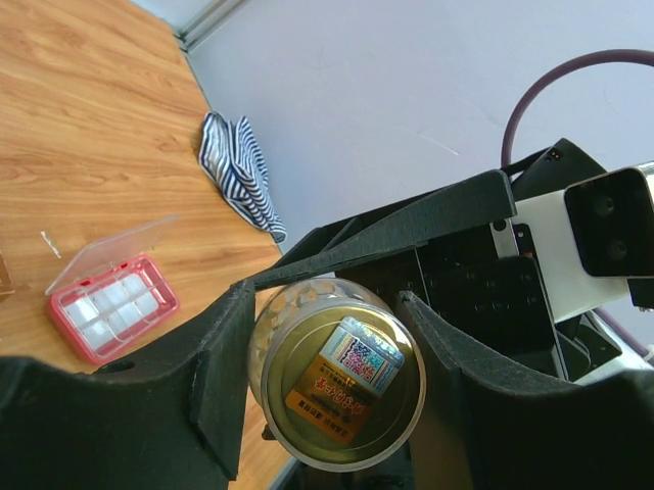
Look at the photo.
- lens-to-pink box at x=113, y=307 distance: 0.345 m.
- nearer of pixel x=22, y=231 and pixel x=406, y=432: Pixel x=406, y=432.
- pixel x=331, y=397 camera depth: 0.103 m.
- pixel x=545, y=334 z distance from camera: 0.170 m.
